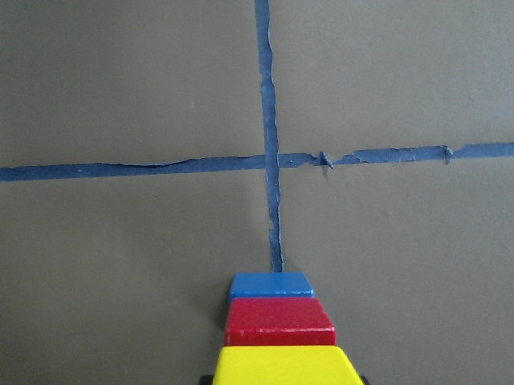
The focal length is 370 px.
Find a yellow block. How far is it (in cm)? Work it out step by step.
Location: (320, 364)
Edge pixels: (218, 365), (351, 365)
Apparent size = 351 - 218 = 133 px
True size ≈ 4.9 cm
Depth = focal length · true size / apparent size = 370 · 4.9 / 133 = 13.6 cm
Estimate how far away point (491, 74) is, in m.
0.27
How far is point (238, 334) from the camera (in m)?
0.17
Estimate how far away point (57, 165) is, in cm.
26.1
